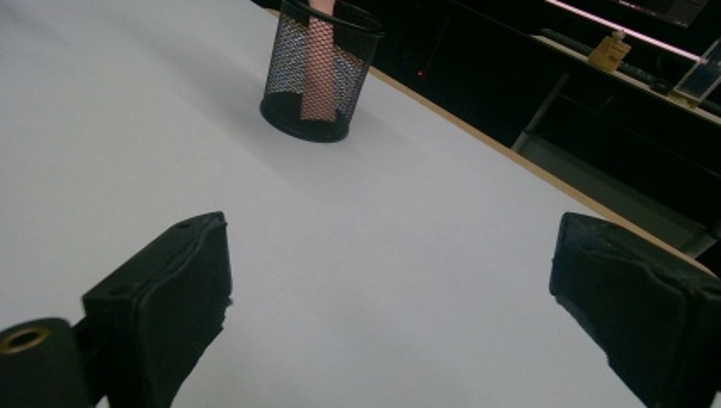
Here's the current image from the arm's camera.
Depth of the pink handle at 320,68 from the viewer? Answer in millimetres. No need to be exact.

280 mm.

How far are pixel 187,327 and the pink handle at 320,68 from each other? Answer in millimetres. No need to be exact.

245 mm.

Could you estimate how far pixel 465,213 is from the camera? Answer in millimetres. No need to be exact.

308 mm.

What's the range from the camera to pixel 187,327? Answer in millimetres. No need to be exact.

70 mm.

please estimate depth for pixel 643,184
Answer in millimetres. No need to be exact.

1477 mm.

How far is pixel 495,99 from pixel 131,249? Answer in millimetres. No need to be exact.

1731 mm.

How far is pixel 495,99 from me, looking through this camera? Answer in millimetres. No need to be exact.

1668 mm.

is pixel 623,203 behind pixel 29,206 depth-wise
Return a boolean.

True

